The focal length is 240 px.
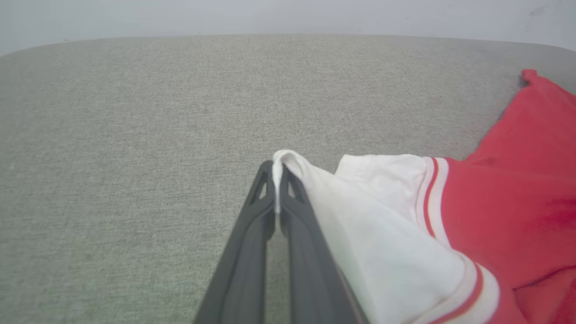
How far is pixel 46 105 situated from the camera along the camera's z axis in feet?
0.681

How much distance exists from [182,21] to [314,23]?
0.278m

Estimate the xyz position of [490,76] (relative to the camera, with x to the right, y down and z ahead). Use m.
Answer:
(0.258, -0.108, 0.287)

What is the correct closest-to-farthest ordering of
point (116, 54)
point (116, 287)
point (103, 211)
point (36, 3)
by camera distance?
point (116, 287) → point (103, 211) → point (116, 54) → point (36, 3)

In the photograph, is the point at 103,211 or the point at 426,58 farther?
the point at 426,58

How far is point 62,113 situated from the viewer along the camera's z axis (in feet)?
0.658

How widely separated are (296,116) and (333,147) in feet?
0.151

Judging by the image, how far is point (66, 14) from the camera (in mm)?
418

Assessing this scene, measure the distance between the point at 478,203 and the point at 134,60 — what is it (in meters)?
0.363

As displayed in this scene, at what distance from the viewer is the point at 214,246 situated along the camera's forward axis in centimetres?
14.0

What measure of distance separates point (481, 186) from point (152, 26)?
1.930ft

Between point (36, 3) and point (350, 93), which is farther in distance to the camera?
point (36, 3)

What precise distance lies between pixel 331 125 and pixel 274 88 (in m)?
0.074

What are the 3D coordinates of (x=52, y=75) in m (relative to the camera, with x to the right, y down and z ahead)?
(-0.261, -0.095, 0.242)

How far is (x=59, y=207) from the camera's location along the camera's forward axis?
0.147 meters

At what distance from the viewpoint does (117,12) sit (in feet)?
1.413

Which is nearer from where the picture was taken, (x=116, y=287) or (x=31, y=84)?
(x=116, y=287)

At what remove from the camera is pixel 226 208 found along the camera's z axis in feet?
0.506

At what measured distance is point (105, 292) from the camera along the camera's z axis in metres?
0.123

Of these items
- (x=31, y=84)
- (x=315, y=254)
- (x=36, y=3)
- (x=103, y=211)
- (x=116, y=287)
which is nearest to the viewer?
(x=315, y=254)

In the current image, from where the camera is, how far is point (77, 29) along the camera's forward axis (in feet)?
1.449

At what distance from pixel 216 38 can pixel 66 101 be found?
0.194 m

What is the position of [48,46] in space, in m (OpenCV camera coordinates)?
(-0.332, -0.159, 0.299)
